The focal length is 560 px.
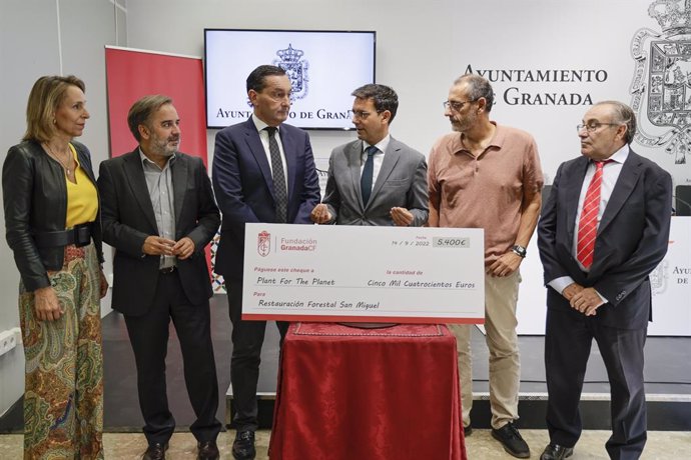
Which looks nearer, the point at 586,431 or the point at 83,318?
the point at 83,318

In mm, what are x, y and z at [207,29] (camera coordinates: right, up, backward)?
(-1207, 1761, -4887)

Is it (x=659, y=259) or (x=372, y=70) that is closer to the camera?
(x=659, y=259)

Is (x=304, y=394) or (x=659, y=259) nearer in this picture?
(x=304, y=394)

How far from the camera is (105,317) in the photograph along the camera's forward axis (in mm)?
4551

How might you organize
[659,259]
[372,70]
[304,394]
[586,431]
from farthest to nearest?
[372,70], [586,431], [659,259], [304,394]

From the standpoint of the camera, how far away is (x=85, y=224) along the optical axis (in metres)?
2.22

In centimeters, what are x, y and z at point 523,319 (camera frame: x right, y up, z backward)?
(123, -62, -387)

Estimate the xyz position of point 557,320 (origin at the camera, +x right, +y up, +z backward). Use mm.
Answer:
(935, -400, -2461)

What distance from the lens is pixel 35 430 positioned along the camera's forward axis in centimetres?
211

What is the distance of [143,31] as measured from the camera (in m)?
4.99

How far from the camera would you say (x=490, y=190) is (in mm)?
2484

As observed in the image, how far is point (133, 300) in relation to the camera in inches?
90.4

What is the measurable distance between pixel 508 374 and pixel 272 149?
4.96 ft

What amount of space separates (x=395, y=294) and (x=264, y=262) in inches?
17.3

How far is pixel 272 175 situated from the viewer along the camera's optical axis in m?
2.40

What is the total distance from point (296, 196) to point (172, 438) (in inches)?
52.6

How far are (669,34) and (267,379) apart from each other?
4.62 metres

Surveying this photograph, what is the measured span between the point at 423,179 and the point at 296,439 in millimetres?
1176

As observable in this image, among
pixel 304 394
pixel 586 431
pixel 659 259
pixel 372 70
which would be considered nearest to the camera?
pixel 304 394

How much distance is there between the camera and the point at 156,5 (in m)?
4.96

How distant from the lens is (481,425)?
2838mm

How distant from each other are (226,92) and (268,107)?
2.79 metres
